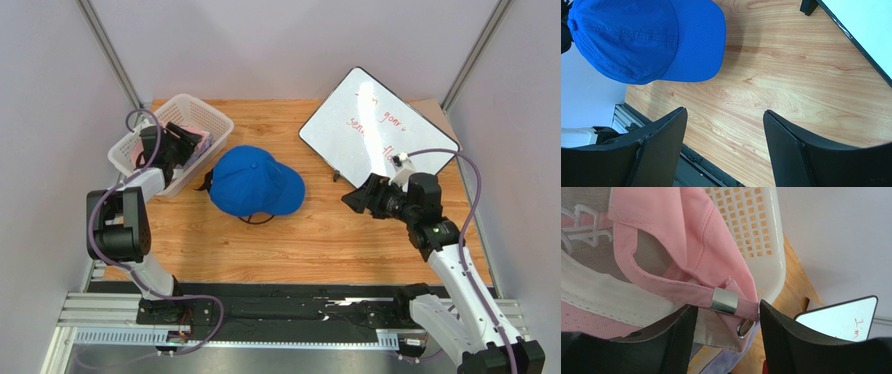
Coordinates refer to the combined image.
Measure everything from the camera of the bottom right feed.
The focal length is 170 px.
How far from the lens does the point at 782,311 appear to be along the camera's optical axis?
50.3 centimetres

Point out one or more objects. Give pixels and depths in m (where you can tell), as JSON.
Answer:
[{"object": "light pink cap", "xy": [677, 234]}, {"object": "metal buckle", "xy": [724, 301], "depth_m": 0.128}, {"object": "lavender cap", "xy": [724, 363]}, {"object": "white basket", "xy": [755, 229], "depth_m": 0.240}]

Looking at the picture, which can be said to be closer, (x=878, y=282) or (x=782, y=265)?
(x=782, y=265)

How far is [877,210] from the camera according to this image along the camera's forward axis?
0.34 metres

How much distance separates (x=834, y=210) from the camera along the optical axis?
14.33 inches

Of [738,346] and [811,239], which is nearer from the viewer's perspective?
[738,346]

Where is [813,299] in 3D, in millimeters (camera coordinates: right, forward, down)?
(374, 739, 76)

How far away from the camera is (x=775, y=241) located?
236mm

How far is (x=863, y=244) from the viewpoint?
42.2 cm

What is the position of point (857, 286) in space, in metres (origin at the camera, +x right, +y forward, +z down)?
(0.466, 0.604, 0.017)

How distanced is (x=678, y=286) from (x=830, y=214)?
401 millimetres

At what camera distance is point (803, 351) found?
0.200 feet

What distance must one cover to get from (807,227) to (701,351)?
416 mm

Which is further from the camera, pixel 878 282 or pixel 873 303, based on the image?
pixel 878 282

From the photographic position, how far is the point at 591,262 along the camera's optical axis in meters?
0.14

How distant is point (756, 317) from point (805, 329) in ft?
0.17

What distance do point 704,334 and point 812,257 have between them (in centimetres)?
50.6

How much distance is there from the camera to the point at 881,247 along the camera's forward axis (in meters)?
0.41
